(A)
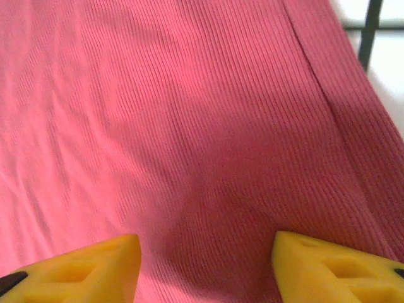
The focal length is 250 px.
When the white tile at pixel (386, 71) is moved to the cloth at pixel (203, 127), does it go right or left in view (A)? left
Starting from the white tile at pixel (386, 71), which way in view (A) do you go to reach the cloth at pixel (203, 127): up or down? down
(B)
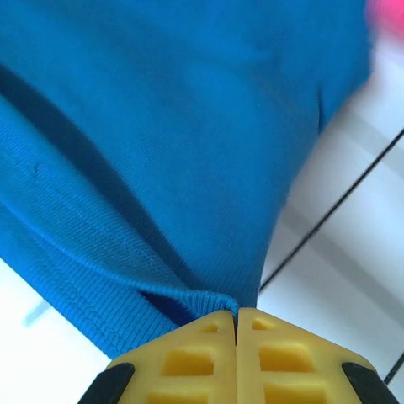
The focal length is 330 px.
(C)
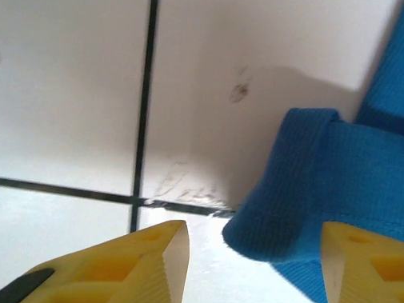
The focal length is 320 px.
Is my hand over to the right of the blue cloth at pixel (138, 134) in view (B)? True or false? true
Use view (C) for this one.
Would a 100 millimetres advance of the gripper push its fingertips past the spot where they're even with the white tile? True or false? true
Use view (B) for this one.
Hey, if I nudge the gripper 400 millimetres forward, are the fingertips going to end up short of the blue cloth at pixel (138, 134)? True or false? false
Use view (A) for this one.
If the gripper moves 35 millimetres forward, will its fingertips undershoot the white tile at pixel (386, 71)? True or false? false
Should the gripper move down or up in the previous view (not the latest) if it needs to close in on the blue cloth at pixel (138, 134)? up
